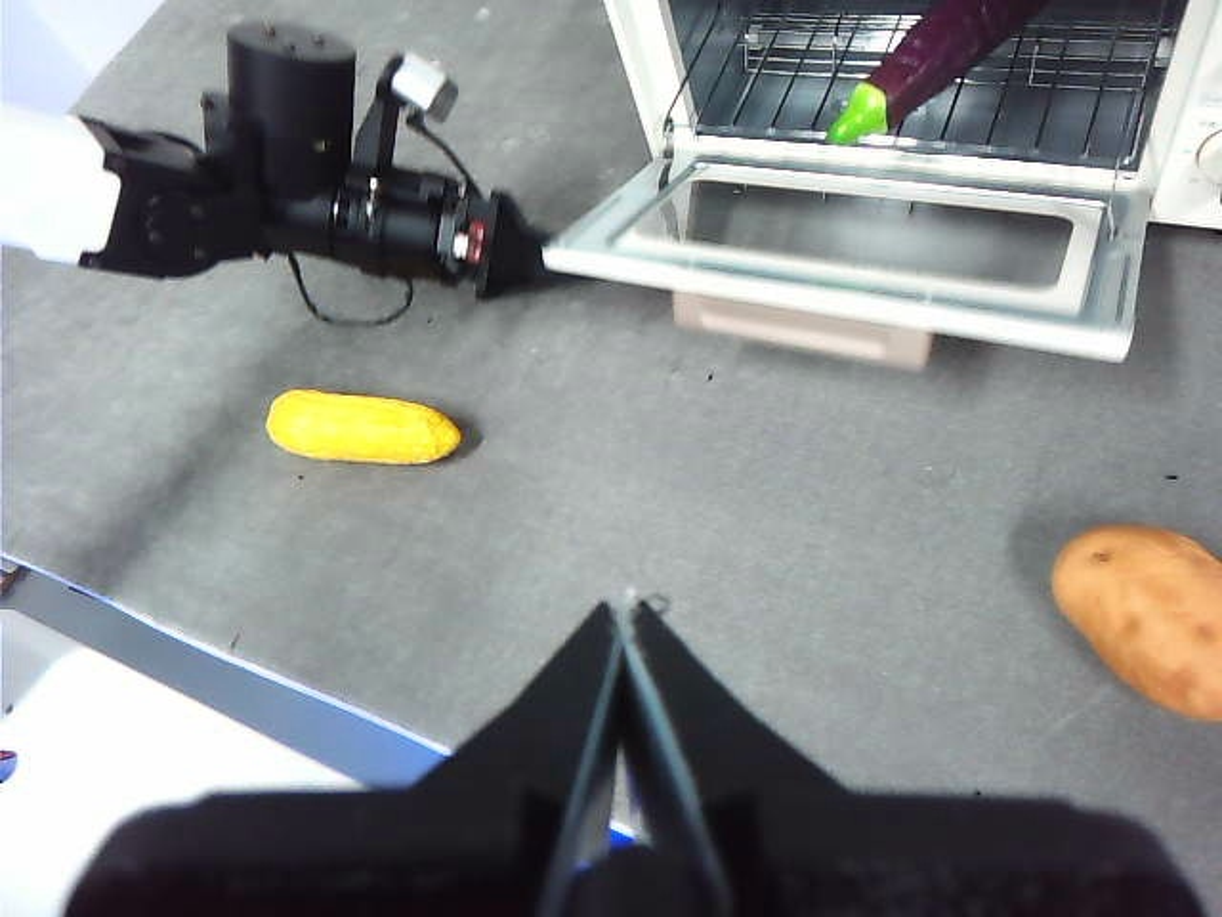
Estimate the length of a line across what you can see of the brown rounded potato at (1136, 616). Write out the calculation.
True size ≈ 7.1 cm
Opposite edges: (1136, 524), (1136, 690)
Size in the image = 690 - 524 = 166 px
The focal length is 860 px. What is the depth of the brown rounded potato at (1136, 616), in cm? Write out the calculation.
Depth = focal length × true size / size in the image = 860 × 7.1 / 166 = 36.8 cm
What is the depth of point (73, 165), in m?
0.40
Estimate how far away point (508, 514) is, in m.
0.52
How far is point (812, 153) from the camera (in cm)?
53.0
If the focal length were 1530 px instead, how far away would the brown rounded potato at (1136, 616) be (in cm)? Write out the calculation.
Depth = focal length × true size / size in the image = 1530 × 7.1 / 166 = 65.4 cm
